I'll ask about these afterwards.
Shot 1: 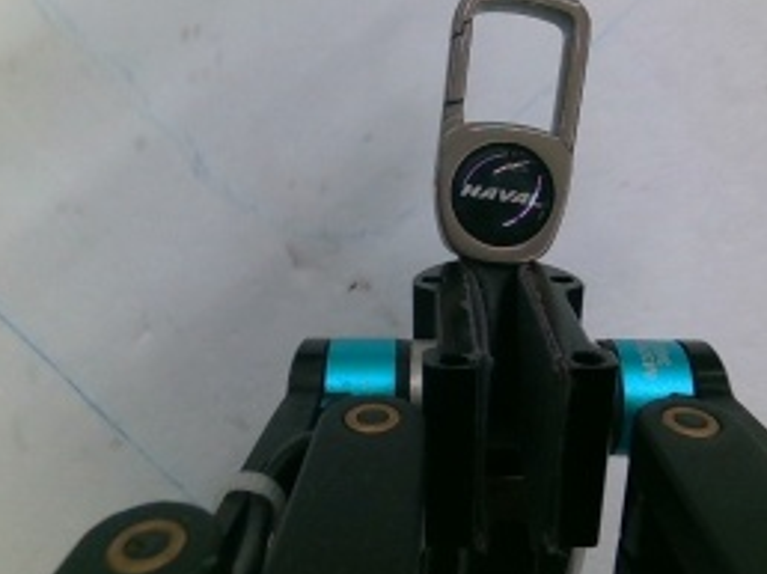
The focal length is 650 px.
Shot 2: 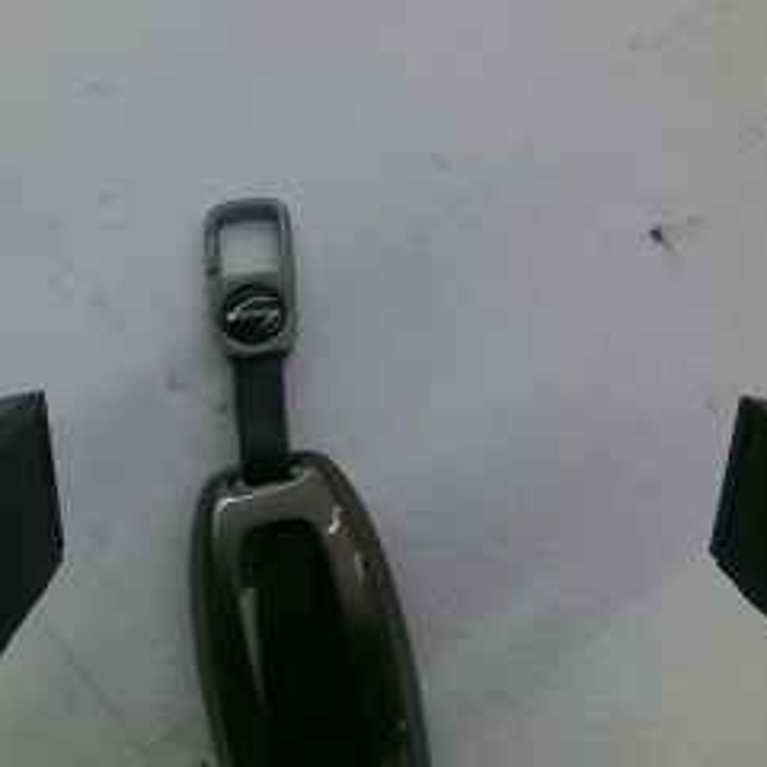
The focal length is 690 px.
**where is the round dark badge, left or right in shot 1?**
Right.

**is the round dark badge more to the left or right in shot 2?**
Left.

